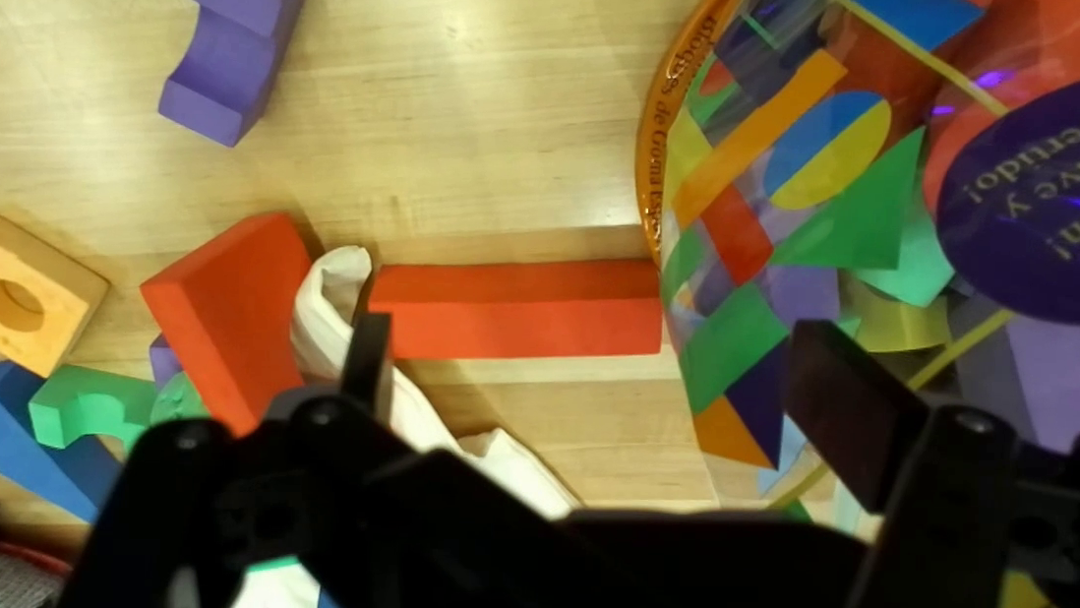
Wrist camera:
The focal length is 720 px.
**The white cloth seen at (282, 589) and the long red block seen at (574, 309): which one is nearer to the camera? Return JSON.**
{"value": "long red block"}

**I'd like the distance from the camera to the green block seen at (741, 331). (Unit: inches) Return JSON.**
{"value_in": 7.7}

